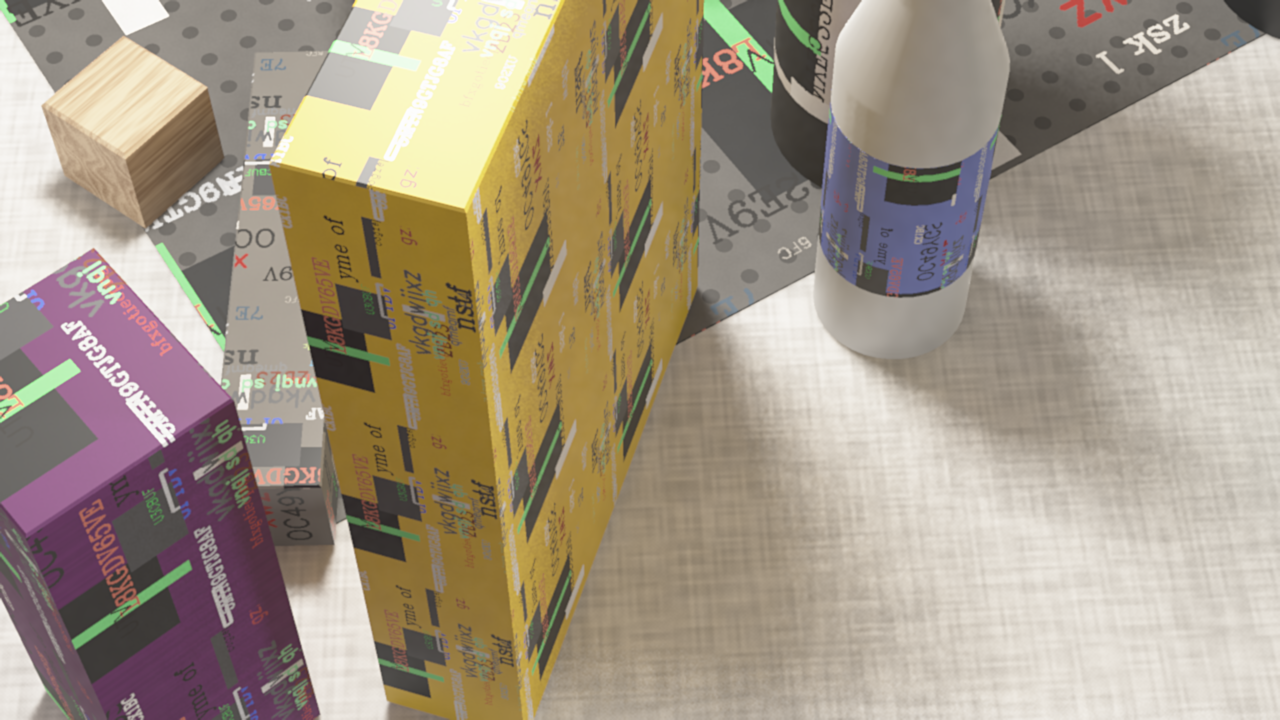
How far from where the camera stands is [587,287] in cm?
69.9

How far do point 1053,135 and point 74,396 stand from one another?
1.519ft

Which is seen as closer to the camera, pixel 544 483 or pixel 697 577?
pixel 544 483

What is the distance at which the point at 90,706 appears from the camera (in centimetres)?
71.3

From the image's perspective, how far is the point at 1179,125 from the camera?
3.102 feet

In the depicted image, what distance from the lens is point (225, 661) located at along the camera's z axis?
0.723 metres

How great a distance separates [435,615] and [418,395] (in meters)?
0.129

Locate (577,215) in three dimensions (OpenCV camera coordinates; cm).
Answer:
(-1.8, -4.2, 66.1)

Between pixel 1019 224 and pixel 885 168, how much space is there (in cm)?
14.6

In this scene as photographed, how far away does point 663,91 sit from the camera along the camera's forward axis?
0.737 m

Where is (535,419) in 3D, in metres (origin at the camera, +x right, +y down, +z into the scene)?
(-0.031, 0.018, 0.675)

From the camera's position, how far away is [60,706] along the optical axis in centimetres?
79.0

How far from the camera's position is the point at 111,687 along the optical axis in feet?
2.250

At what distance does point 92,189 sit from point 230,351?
0.134 metres

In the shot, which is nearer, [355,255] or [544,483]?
[355,255]

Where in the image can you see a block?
(134, 131)

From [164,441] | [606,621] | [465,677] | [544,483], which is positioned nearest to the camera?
[164,441]

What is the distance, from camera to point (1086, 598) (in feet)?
2.683
